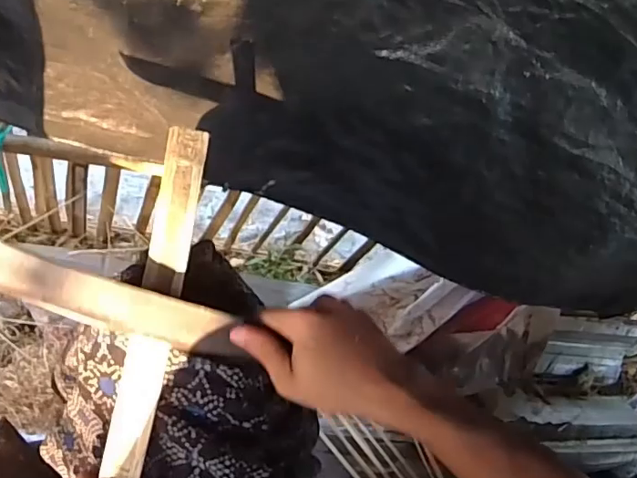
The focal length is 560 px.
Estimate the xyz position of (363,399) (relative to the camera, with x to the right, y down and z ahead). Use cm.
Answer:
(3.6, 10.5, 36.9)

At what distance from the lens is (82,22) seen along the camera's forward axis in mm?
589

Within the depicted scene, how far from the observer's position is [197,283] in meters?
0.41

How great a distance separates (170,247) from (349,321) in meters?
0.14

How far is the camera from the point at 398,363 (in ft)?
1.27

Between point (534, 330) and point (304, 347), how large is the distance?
4.193ft

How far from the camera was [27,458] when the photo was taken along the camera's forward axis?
667mm

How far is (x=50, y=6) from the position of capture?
1.870ft

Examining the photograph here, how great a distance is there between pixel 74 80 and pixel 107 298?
49.6cm

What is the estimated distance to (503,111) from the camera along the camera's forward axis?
27.69 inches

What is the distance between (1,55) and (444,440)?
0.72m

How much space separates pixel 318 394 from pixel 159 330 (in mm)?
122

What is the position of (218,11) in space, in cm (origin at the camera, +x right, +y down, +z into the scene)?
(-10.4, -26.7, 61.7)

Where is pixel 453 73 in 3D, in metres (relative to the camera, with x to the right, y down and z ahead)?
(0.180, -0.193, 0.665)

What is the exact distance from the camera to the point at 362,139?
786mm

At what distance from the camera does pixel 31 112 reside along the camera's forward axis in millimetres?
779

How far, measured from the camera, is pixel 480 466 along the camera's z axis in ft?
1.20
